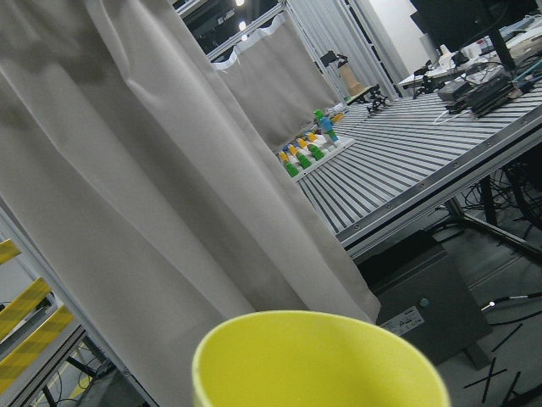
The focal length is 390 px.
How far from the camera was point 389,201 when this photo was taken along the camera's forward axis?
0.888 meters

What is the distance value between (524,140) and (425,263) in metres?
0.483

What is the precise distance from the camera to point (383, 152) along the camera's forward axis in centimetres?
120.5

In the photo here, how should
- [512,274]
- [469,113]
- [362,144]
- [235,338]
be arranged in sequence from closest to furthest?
[235,338]
[469,113]
[362,144]
[512,274]

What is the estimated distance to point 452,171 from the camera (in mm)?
869

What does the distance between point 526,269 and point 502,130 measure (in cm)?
89.8

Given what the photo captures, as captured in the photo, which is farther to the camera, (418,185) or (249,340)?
(418,185)

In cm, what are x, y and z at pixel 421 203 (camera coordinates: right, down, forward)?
(33.7, -0.5, 88.2)

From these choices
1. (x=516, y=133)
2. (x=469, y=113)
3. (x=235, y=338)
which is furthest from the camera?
(x=469, y=113)

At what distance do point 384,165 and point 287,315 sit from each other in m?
0.994

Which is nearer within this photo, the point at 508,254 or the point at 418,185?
the point at 418,185

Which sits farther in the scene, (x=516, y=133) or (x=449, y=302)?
(x=449, y=302)

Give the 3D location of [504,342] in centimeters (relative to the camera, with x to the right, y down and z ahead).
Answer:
(76.9, 45.4, 129.1)

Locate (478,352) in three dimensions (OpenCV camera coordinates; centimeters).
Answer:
(67.6, 48.0, 128.0)

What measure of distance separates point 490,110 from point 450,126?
0.098 meters

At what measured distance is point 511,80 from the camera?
978 mm

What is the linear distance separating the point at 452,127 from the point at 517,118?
18.0cm

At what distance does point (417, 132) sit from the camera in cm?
116.5

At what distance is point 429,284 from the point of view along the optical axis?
123.3cm

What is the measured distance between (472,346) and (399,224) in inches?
27.63

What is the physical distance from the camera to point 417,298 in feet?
4.079

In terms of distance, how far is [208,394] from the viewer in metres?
0.122

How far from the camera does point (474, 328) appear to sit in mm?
1281
